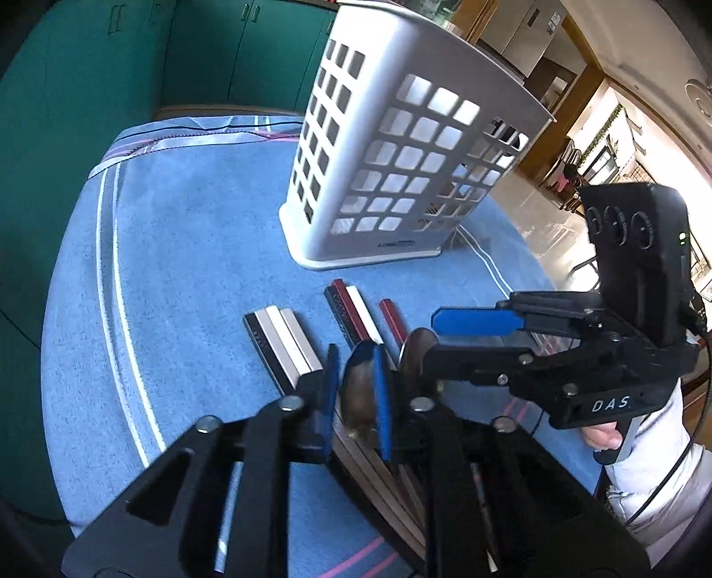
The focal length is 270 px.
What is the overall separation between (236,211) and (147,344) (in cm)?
10.0

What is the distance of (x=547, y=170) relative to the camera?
322.8 centimetres

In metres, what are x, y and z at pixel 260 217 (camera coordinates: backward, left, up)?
(-0.166, 0.061, 0.043)

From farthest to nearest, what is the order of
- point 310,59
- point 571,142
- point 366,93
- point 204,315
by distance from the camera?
point 571,142 > point 310,59 > point 204,315 > point 366,93

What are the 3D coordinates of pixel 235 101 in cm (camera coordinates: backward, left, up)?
(-121.7, 69.6, 105.6)

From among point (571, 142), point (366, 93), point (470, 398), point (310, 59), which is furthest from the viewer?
point (571, 142)

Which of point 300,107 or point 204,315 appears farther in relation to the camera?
point 300,107

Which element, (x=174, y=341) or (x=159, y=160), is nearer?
(x=174, y=341)

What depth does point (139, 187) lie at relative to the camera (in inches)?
5.48

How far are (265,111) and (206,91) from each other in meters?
0.397

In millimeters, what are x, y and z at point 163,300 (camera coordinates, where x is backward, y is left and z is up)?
(-111, 94, -9)

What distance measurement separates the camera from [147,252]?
4.72 inches

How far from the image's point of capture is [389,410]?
0.077 metres

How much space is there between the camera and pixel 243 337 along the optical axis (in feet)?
0.389

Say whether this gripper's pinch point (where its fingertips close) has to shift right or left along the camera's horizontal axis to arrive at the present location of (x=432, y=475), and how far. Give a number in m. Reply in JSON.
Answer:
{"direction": "right", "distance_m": 0.017}

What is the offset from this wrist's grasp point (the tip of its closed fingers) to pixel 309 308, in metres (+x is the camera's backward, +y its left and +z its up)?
(-0.012, 0.024, 0.022)

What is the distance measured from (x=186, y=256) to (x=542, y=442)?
263 millimetres

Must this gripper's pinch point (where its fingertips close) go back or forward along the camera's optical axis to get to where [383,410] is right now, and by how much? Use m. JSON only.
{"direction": "back", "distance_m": 0.054}

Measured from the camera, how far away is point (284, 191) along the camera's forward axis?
18.8 cm

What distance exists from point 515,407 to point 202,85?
1760 mm

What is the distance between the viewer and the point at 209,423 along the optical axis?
0.209ft

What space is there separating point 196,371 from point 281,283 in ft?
0.214

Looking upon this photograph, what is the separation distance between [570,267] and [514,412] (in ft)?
10.020

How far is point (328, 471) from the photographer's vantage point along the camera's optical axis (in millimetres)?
96

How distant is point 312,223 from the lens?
14.6 cm

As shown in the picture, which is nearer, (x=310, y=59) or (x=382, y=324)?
(x=382, y=324)

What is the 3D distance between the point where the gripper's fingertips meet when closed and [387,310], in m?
0.038
